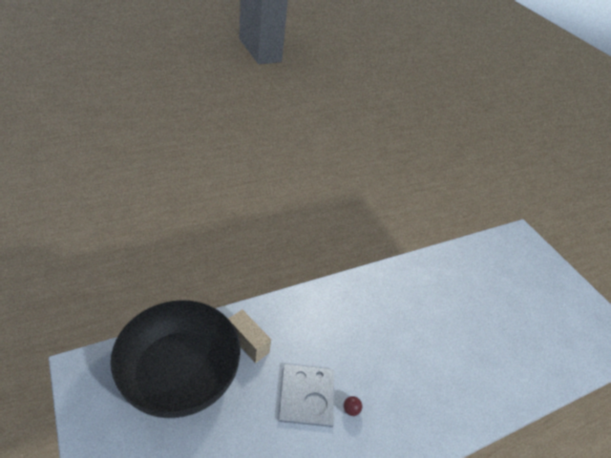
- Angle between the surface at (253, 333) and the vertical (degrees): 90
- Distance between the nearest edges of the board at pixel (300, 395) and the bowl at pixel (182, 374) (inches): 4.1
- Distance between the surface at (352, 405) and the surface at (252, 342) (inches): 9.6
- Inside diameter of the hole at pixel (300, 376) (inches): 0.9
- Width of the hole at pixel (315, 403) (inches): 2.0
